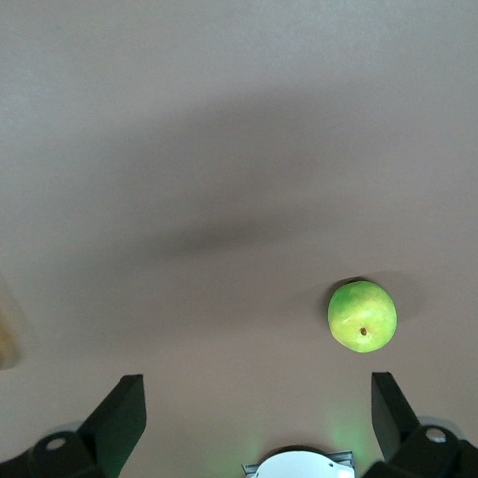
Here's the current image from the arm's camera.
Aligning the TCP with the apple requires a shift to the right.
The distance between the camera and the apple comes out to 43.2 centimeters.
